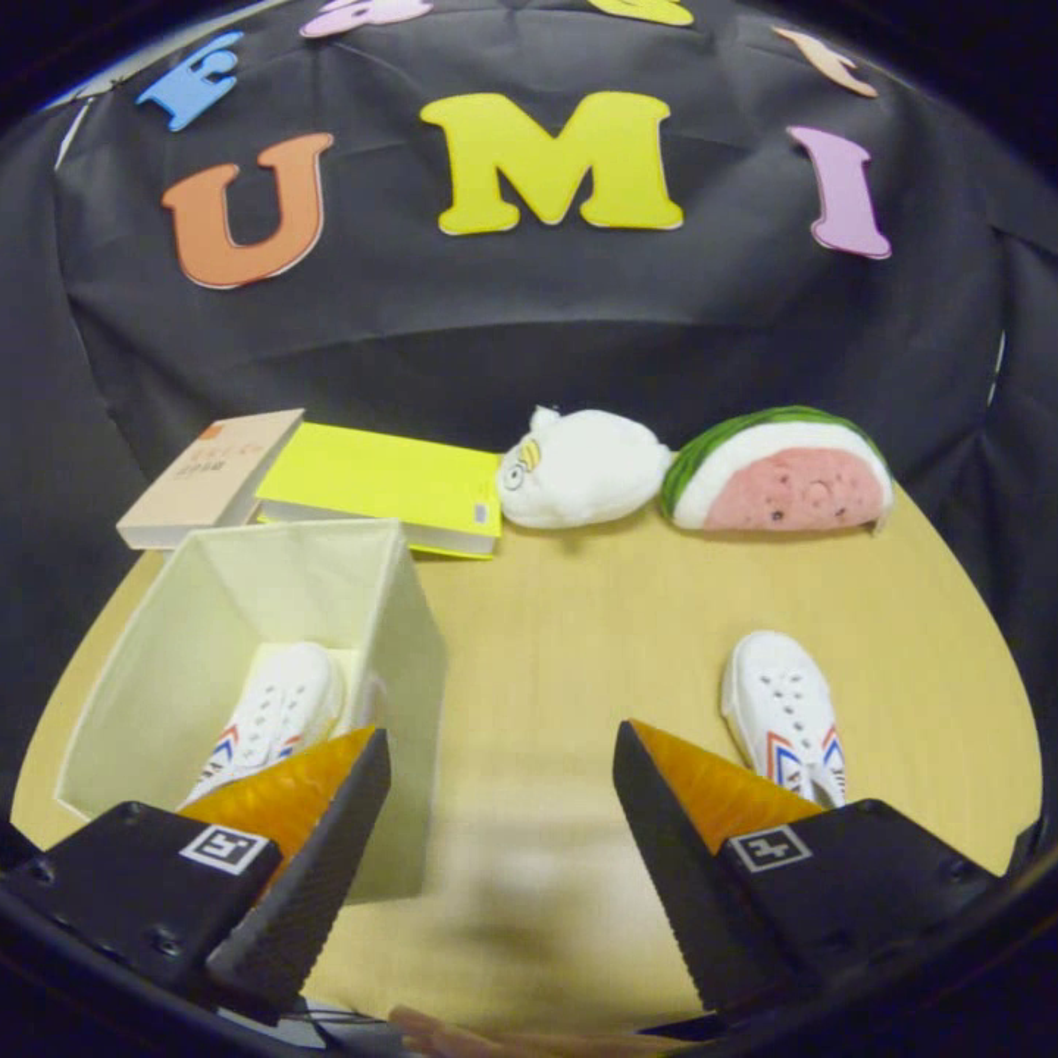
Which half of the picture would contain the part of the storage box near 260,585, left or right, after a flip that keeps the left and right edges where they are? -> left
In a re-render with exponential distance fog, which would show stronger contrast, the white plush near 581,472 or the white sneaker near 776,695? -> the white sneaker
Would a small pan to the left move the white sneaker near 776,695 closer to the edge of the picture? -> yes
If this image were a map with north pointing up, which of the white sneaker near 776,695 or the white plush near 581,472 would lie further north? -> the white plush
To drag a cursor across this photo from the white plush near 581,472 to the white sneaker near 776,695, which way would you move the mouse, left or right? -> right
